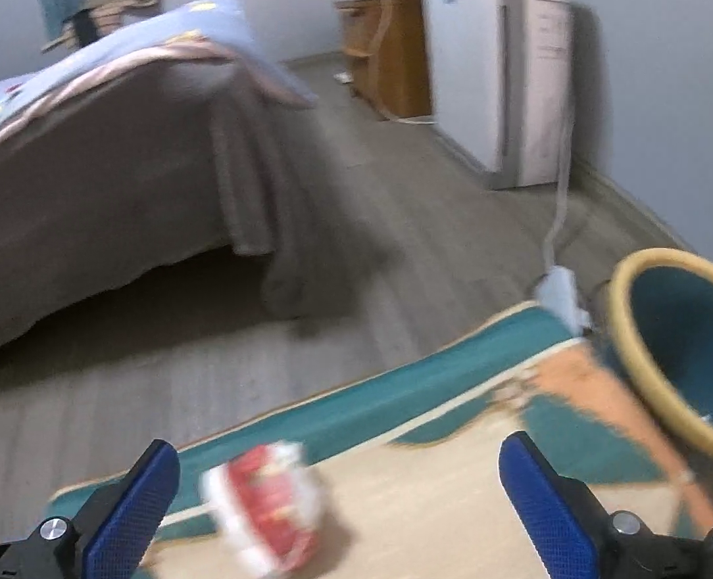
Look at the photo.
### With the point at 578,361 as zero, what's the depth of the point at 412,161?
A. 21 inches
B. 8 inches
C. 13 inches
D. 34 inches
D.

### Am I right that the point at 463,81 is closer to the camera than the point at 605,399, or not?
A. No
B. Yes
A.

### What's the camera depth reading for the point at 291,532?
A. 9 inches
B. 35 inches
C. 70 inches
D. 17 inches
A.

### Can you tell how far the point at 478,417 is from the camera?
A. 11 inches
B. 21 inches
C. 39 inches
A.

